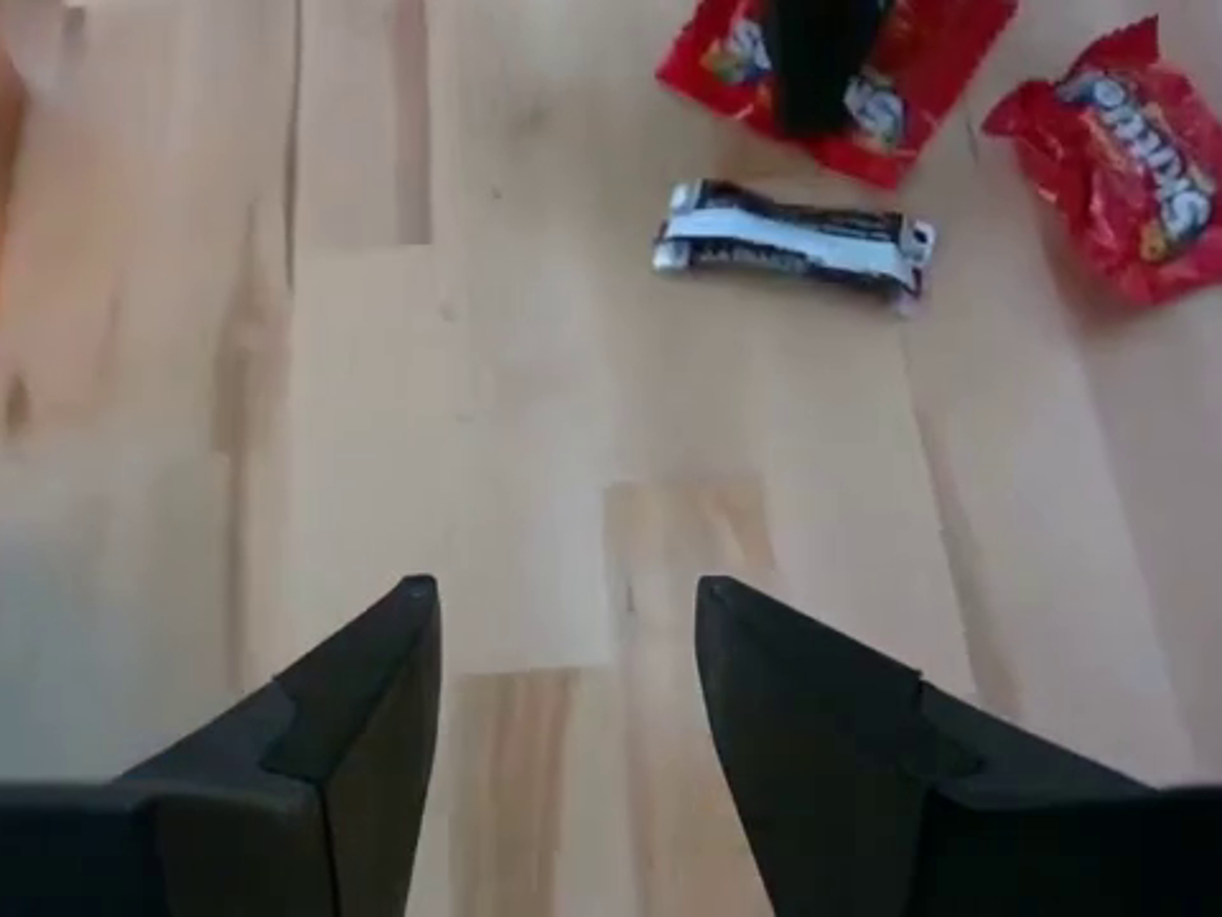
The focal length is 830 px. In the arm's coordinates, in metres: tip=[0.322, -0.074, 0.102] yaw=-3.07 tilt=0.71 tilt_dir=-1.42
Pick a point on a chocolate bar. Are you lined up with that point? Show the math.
Chocolate bar: at (864, 250)
Where the gripper would land if lowered vertically: (566, 690)
Gap right in the picture ≈ 0.085 m
Gap up in the picture ≈ 0.114 m
Picture right, in the arm's axes = (cos(yaw), sin(yaw)) = (cos(-3.07), sin(-3.07)) = (-0.997, -0.072)
Picture up, in the arm's axes = (-sin(yaw), cos(yaw)) = (0.072, -0.997)
Move = gap right × picture right + gap up × picture up = 0.085 × (-0.997, -0.072) + 0.114 × (0.072, -0.997) = (-0.077, -0.120) m
Goal = tip + move = (0.322, -0.074) + (-0.077, -0.120) = (0.245, -0.194) m
Distance to move = √((-0.077)² + (-0.120)²) = 0.143 m
Lined up (within 0.02 m)? 0.143 ≥ 0.02, so no
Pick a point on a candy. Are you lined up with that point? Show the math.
Candy: at (1182, 220)
Where the gripper would land if lowered vertically: (566, 690)
Gap right in the picture ≈ 0.172 m
Gap up in the picture ≈ 0.121 m
Picture right, in the arm's axes = (cos(yaw), sin(yaw)) = (cos(-3.07), sin(-3.07)) = (-0.997, -0.072)
Picture up, in the arm's axes = (-sin(yaw), cos(yaw)) = (0.072, -0.997)
Move = gap right × picture right + gap up × picture up = 0.172 × (-0.997, -0.072) + 0.121 × (0.072, -0.997) = (-0.163, -0.133) m
Goal = tip + move = (0.322, -0.074) + (-0.163, -0.133) = (0.159, -0.207) m
Distance to move = √((-0.163)² + (-0.133)²) = 0.210 m
Lined up (within 0.02 m)? 0.210 ≥ 0.02, so no
